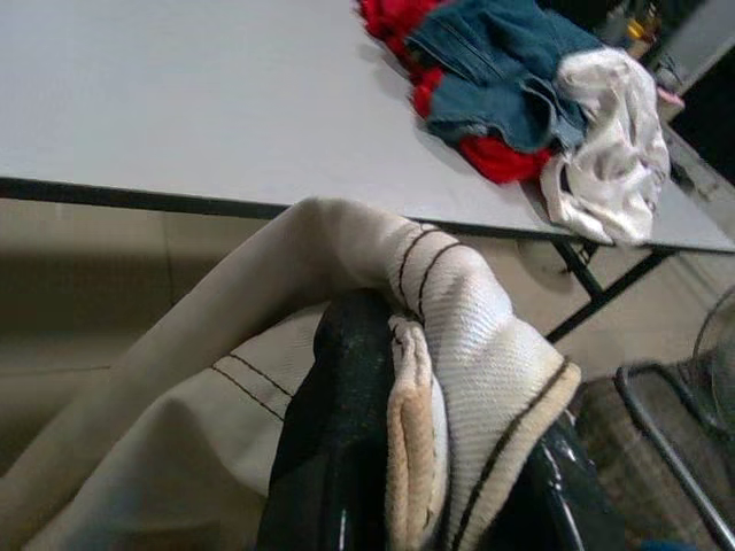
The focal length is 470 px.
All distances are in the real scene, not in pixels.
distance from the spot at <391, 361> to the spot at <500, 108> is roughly 19 inches
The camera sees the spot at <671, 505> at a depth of 30 inches.
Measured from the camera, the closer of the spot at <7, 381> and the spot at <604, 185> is the spot at <604, 185>.
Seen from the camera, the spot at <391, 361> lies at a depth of 3 inches.
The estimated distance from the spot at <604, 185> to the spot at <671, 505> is 23 inches.
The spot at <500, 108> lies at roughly 20 inches from the camera.
